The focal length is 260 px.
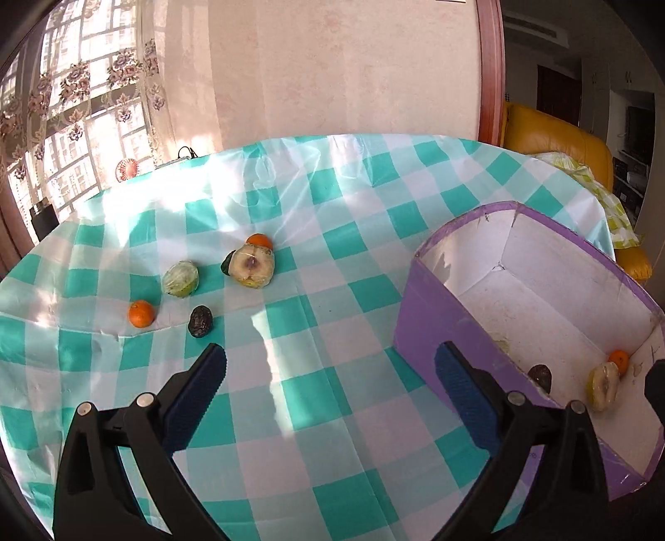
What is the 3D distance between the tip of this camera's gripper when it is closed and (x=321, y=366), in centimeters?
13.6

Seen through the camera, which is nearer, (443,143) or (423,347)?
(423,347)

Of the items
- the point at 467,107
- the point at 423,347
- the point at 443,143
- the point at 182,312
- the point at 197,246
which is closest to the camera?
the point at 423,347

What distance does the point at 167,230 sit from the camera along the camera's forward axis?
359mm

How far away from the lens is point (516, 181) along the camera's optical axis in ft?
1.095

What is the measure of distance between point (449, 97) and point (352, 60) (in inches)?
12.54

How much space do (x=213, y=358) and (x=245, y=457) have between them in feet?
0.507

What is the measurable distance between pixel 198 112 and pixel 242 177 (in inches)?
24.74

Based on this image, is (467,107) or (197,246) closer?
(197,246)

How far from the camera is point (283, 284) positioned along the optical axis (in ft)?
1.157

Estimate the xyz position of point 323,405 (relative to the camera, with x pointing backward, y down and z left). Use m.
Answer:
(-0.217, 0.124, 0.007)

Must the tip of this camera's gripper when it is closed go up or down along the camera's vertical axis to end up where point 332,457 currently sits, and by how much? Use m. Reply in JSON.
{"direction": "down", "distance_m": 0.122}

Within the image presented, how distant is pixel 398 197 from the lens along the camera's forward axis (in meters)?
0.416

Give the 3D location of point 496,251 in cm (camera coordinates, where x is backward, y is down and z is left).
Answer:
(-32.3, -3.2, -24.4)

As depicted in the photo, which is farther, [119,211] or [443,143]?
[443,143]

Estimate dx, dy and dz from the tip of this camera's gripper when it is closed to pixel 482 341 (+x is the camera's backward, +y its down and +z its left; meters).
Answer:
(-0.004, 0.007, -0.093)

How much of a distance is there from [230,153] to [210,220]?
4.57 inches

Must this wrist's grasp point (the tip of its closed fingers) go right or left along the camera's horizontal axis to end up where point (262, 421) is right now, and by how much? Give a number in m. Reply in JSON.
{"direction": "left", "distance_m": 0.064}

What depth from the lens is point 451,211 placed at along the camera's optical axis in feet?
1.346

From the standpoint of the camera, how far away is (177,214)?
364 mm

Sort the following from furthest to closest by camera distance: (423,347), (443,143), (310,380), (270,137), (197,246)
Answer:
(270,137)
(443,143)
(197,246)
(310,380)
(423,347)

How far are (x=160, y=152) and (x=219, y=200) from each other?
956 mm

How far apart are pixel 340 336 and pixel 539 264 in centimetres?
30.3

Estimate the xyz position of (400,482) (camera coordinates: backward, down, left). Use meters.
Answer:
(-0.153, 0.172, -0.057)

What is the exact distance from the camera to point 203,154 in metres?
0.815

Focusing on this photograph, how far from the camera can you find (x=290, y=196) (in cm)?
41.0

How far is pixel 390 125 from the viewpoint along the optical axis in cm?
68.3
